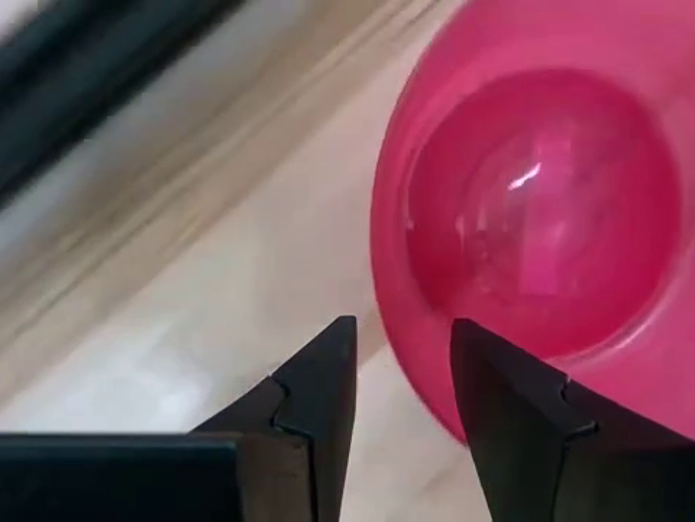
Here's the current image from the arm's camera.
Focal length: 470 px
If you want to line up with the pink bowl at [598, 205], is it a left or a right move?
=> My answer: right.
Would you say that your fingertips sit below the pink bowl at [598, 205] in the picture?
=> Yes.
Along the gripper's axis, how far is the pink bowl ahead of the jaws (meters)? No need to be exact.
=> Still 0.04 m.
